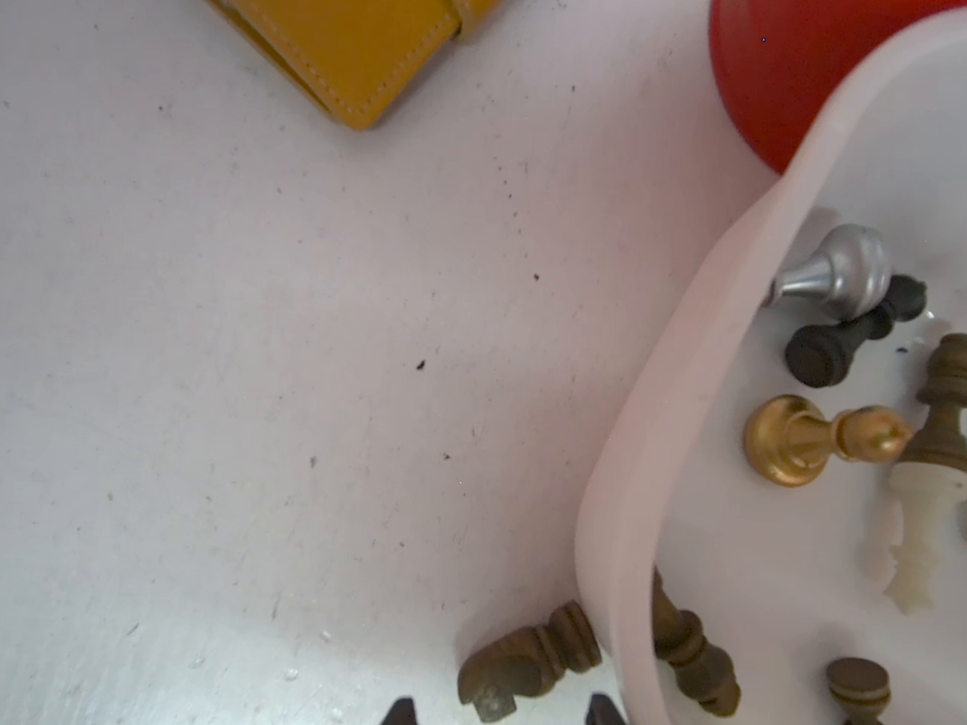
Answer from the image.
Suppose something hits the red cup located at (792, 40) on the side next to the yellow wallet located at (348, 40). Does the red cup located at (792, 40) move right or left in the image?
Right

Would a leftward swipe starting at the yellow wallet located at (348, 40), as seen by the camera, head toward the red cup located at (792, 40)?
No

